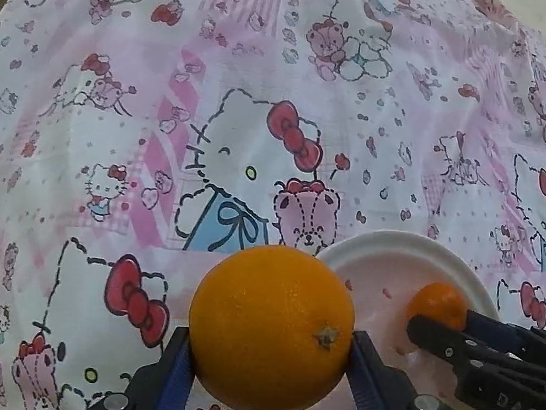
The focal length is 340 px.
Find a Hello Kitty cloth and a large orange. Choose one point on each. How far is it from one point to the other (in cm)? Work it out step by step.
Hello Kitty cloth: at (208, 79), depth ~ 23.6 cm
Large orange: at (269, 316), depth ~ 10.0 cm
Difference across the image ~ 15.9 cm
Depth difference = 23.6 - 10.0 = 13.6 cm
Distance = sqrt(difference across the image**2 + depth difference**2) = sqrt(15.9**2 + 13.6**2) = 20.9 cm
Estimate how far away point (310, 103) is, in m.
0.252
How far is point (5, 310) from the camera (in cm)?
15.5
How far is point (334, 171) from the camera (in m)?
0.234
